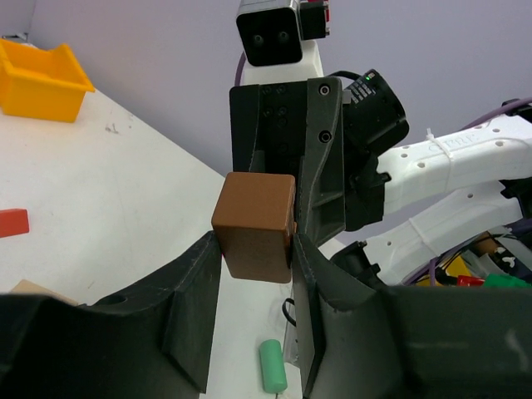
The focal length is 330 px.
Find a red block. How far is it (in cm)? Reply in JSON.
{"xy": [13, 219], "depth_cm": 37.0}
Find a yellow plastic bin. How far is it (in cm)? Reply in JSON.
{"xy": [45, 85], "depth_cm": 48.2}
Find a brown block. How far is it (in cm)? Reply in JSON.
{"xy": [253, 226], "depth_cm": 12.6}
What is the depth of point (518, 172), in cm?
38.1
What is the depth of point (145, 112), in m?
0.719
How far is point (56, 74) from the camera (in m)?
0.583
